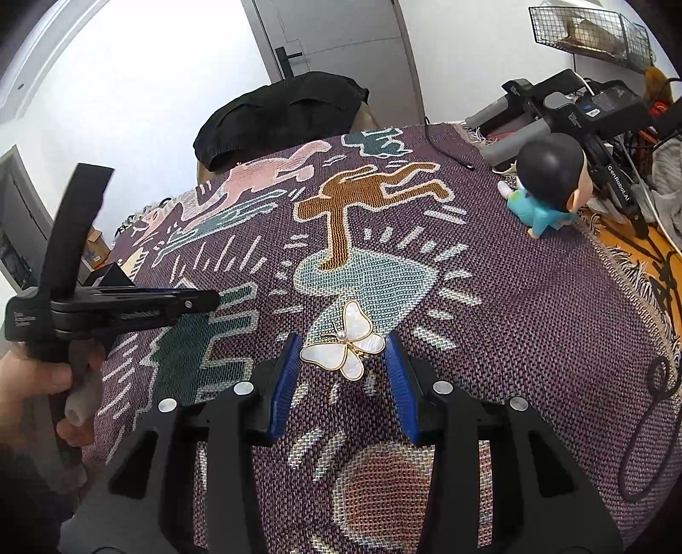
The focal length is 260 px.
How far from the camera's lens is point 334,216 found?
27.3 centimetres

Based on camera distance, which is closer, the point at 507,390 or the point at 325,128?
the point at 507,390

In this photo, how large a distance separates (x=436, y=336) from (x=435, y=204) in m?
0.149

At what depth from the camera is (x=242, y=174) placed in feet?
1.460

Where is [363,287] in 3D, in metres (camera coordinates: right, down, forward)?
(0.016, 0.011, 0.193)

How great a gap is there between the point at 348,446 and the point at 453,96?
1.431 meters

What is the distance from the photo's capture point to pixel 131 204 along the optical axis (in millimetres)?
1605

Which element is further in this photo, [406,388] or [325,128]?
[325,128]

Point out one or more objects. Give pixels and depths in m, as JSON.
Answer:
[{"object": "butterfly brooch", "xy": [346, 341], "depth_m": 0.165}]

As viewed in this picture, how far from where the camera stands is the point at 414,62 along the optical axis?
3.965 ft

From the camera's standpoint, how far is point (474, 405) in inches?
2.58

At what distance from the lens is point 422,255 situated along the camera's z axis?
0.201 m

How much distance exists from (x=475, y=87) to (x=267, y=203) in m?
1.059

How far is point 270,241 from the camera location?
273mm

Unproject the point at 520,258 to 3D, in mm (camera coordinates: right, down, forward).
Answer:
(139, -11, 170)

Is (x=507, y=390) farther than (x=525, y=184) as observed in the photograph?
No

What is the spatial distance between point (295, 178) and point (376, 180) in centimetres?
14.4

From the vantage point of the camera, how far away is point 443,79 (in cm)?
100.5
